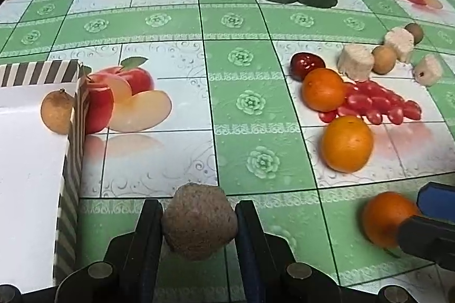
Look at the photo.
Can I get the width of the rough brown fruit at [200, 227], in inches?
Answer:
about 1.1 inches
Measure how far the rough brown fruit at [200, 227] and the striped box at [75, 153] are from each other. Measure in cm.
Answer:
about 9.1 centimetres
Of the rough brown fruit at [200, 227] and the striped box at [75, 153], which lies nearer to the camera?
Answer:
the rough brown fruit
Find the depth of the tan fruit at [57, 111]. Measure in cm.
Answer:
about 18.6 centimetres
